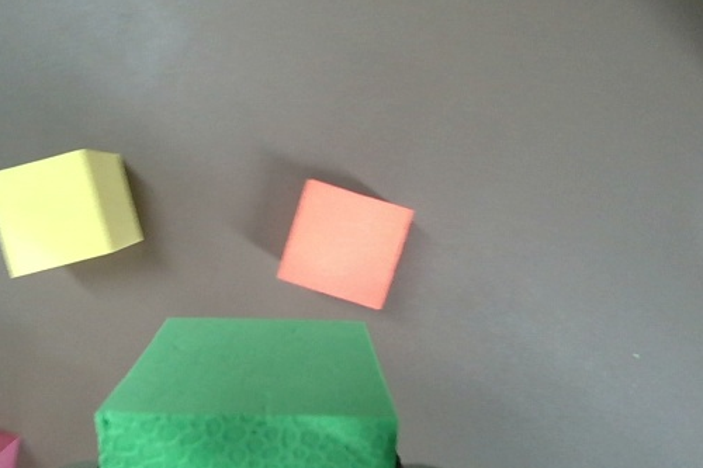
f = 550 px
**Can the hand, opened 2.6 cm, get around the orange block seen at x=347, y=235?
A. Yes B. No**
B. No

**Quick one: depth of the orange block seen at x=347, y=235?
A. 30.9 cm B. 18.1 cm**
A. 30.9 cm

